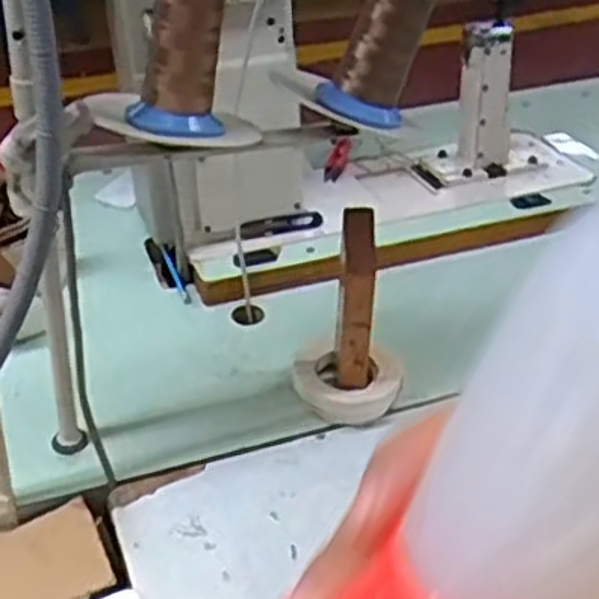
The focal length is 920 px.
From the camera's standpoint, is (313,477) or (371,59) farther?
(313,477)

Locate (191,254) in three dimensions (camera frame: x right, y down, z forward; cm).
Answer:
(-11.5, -4.7, 98.1)

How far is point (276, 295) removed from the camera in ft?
3.134

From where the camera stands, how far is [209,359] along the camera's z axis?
889mm

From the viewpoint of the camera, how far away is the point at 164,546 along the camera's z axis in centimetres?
71.9

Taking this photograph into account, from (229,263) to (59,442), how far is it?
0.263 m

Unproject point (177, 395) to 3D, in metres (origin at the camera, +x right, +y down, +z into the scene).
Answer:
(-0.112, 0.088, 0.843)

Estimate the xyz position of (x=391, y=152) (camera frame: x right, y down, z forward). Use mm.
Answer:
(114, -183, 1151)

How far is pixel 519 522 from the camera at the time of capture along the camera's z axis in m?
0.143

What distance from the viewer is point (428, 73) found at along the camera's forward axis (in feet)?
3.725

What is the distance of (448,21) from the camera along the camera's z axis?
3.458ft

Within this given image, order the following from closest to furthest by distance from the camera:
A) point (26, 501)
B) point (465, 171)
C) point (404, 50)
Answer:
1. point (404, 50)
2. point (26, 501)
3. point (465, 171)

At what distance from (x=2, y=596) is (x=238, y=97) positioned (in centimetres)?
50.6

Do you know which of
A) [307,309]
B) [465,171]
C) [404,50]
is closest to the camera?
[404,50]

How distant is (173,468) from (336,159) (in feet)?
1.688

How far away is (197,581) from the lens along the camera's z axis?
695mm

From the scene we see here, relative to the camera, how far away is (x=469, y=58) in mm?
1068

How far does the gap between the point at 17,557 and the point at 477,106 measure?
71.9 centimetres

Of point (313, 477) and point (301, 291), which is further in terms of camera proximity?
point (301, 291)

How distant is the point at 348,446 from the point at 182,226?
0.330 metres

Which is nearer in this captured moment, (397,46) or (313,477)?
(397,46)

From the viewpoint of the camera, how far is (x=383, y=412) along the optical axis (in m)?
0.816

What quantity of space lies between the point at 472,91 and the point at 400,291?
10.47 inches
